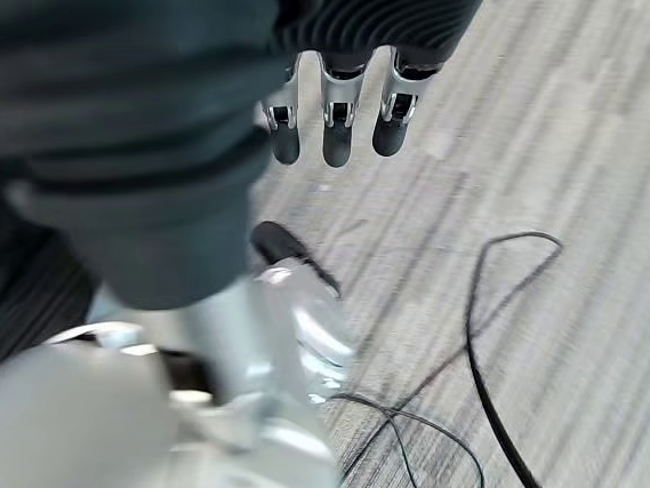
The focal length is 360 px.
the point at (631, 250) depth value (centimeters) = 62.6
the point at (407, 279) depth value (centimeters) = 60.4
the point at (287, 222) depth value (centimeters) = 61.0
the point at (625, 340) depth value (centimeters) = 60.4
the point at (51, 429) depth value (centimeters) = 15.0
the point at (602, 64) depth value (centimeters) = 67.2
